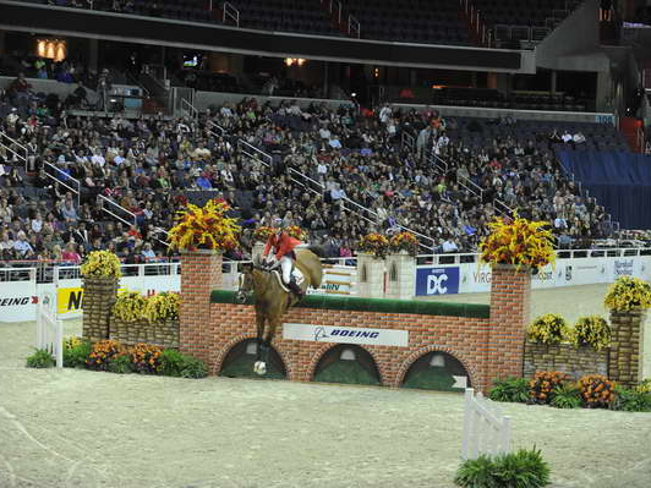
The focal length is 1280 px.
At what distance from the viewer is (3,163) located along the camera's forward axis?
3631 centimetres

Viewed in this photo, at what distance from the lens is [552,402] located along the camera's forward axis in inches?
815

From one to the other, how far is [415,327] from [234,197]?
19.3 meters

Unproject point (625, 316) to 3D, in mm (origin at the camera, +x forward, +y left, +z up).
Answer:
(20600, -4841, -1163)

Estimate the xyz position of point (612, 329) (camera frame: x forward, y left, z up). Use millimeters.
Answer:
(20708, -4648, -1388)

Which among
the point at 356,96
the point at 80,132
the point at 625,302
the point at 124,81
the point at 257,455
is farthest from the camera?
the point at 356,96

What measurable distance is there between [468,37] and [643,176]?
10.1m

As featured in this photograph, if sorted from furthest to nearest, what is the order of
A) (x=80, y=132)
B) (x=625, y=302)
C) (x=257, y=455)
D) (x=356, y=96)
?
(x=356, y=96)
(x=80, y=132)
(x=625, y=302)
(x=257, y=455)

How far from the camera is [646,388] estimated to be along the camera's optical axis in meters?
20.7

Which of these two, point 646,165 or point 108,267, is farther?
point 646,165

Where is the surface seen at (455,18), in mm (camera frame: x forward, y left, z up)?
(58860, -6006, 10378)

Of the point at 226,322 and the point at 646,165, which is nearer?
the point at 226,322

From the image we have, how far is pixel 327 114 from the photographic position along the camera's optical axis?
51096mm

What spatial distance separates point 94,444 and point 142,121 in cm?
2664

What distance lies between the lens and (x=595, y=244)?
4761cm

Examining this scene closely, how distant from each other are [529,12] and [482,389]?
4164cm

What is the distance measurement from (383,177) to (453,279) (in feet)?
27.0

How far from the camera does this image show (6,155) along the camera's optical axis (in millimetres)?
36774

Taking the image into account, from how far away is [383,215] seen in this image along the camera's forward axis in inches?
1705

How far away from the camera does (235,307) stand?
22926 millimetres

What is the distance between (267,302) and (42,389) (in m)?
4.08

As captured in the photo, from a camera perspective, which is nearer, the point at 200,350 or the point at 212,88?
the point at 200,350

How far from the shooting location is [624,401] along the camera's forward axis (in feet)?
67.2
